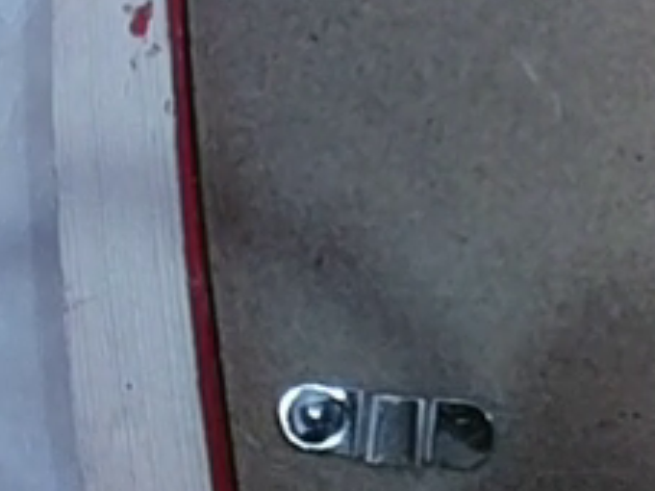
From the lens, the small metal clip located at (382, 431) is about 0.110 metres away.
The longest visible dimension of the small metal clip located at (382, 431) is 0.024 metres.
